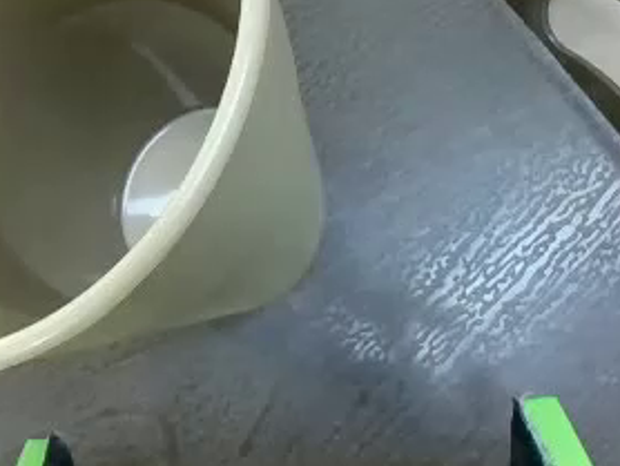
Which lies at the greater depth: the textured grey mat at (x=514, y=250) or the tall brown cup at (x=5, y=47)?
the textured grey mat
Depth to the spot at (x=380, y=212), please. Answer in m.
~0.246m
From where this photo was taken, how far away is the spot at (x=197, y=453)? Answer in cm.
~24.5cm
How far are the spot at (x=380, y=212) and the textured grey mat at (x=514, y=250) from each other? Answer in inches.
~1.7in
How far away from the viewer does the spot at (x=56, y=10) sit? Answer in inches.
~7.1in
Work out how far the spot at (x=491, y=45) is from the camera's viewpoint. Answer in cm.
~24.7cm
